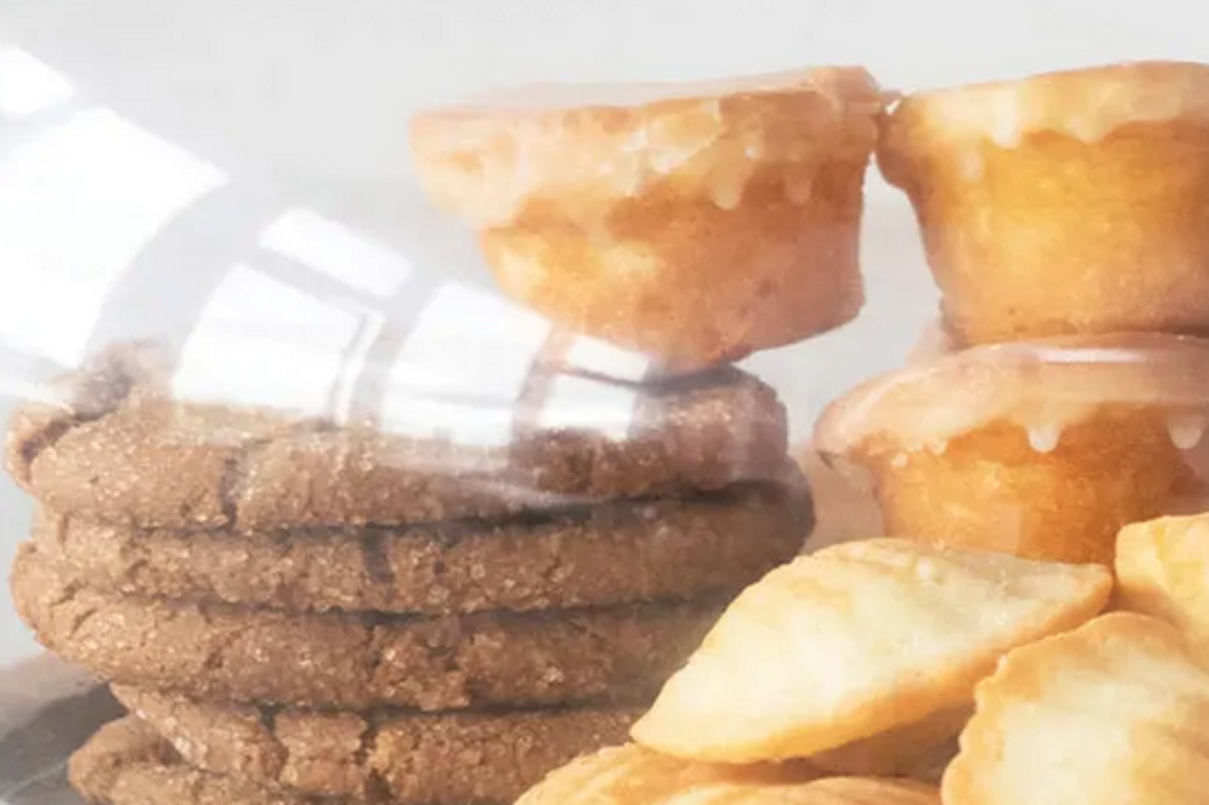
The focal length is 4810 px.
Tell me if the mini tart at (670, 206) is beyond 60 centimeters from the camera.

No

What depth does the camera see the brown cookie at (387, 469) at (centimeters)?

48.6 centimeters

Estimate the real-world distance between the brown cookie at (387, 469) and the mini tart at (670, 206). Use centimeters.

3.9 centimeters

